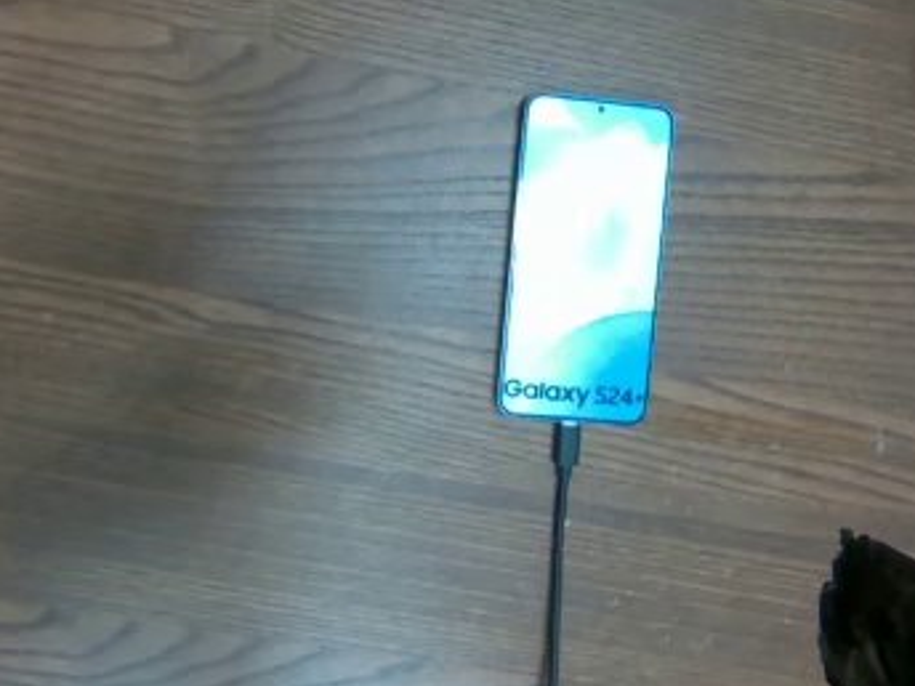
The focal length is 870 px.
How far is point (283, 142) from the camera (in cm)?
41.5
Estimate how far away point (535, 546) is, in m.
0.43
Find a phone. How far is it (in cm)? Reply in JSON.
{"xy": [591, 184], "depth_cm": 42.1}
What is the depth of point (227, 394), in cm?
41.6
